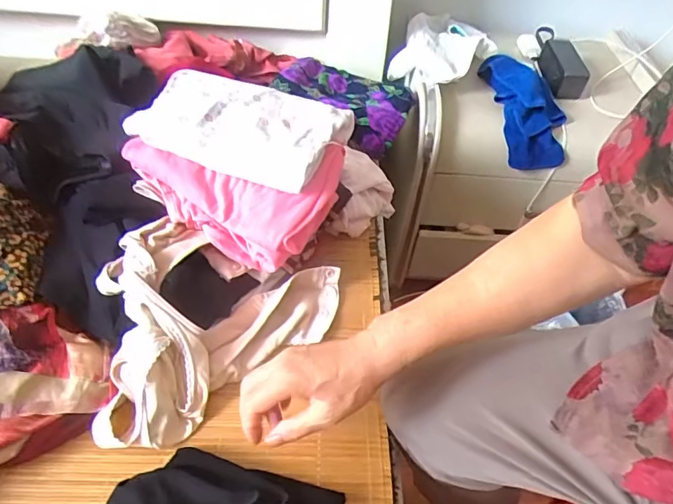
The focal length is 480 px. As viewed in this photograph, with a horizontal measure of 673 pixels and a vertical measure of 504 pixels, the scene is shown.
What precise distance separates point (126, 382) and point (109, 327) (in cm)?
7.6

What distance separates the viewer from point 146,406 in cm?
47.0

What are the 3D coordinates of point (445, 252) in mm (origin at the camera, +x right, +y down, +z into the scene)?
(227, 1, 1008)

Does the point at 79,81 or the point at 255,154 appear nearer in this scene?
the point at 255,154

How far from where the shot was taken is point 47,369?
486 mm

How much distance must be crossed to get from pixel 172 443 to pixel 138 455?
32mm

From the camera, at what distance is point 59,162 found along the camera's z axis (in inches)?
26.44

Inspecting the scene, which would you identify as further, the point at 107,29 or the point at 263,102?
the point at 107,29

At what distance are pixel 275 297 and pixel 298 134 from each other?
19.9 cm

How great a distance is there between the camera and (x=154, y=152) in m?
0.581

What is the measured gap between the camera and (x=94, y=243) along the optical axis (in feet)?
1.900

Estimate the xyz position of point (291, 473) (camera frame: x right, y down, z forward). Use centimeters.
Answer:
(-4.3, 21.5, 46.6)

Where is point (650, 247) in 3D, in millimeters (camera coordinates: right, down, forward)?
(215, -3, 330)

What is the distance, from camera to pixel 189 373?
0.494 meters

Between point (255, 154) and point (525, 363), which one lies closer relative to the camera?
point (525, 363)

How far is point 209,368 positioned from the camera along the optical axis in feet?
1.680

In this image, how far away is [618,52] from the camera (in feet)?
3.456

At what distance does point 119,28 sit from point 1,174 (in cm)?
37.0

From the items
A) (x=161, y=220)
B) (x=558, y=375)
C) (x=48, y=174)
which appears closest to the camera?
(x=558, y=375)

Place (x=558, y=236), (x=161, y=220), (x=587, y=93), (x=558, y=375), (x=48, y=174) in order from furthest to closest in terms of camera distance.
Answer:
(x=587, y=93)
(x=48, y=174)
(x=161, y=220)
(x=558, y=375)
(x=558, y=236)

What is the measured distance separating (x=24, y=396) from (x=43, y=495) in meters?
0.093

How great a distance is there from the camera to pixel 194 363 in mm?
496

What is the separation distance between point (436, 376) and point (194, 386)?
24.5 cm
